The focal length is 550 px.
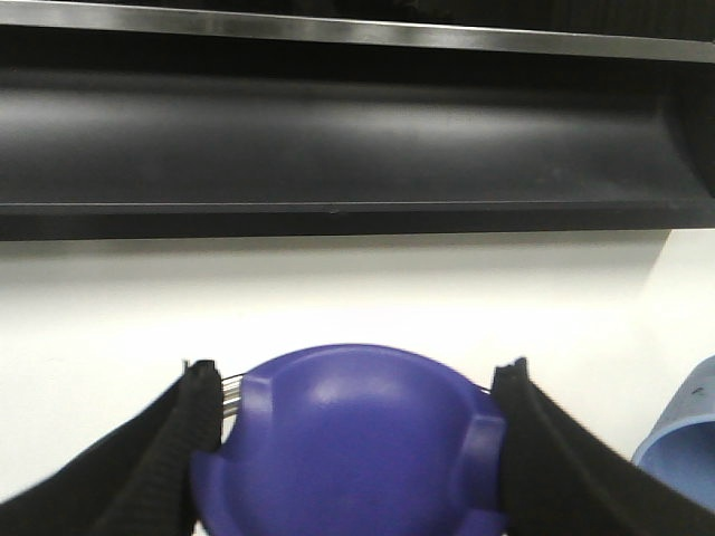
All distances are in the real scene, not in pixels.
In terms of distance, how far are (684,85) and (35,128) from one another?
46.0 cm

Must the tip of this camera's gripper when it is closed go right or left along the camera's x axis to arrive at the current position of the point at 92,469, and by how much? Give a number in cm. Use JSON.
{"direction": "left", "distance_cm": 3.5}

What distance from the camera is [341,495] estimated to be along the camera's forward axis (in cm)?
10.7

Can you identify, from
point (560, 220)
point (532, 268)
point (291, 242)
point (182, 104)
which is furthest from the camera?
point (532, 268)

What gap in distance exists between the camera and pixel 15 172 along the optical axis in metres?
0.329

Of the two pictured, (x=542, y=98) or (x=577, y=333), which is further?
(x=577, y=333)

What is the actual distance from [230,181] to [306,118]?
0.068 meters

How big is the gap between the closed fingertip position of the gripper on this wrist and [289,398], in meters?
0.014

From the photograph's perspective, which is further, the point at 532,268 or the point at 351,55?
the point at 532,268

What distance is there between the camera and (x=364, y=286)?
17.44 inches

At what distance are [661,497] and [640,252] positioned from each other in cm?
47.0

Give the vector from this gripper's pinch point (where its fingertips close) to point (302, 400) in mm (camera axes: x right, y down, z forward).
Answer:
(-12, 0, 2)

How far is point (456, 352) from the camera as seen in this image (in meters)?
0.468

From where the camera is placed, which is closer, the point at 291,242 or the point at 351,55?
the point at 351,55

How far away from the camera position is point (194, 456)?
94 millimetres

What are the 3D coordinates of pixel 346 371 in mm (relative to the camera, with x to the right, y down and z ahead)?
(-3, 28, 125)

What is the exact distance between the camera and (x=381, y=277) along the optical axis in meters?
0.445

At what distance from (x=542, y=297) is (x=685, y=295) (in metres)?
0.142

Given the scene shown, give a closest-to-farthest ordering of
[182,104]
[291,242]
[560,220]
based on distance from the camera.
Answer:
[182,104] → [560,220] → [291,242]

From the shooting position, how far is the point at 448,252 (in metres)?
0.454

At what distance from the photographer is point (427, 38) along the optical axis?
345 millimetres

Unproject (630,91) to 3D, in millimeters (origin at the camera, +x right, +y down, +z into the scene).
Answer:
(213, -121, 436)

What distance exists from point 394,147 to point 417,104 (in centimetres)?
3.9

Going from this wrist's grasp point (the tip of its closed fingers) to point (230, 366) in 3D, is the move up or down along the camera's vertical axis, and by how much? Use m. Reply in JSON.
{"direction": "down", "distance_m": 0.061}

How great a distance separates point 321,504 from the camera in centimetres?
10.5

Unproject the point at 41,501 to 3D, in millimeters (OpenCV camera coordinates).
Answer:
(-38, 30, 66)

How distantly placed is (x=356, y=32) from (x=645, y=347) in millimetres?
384
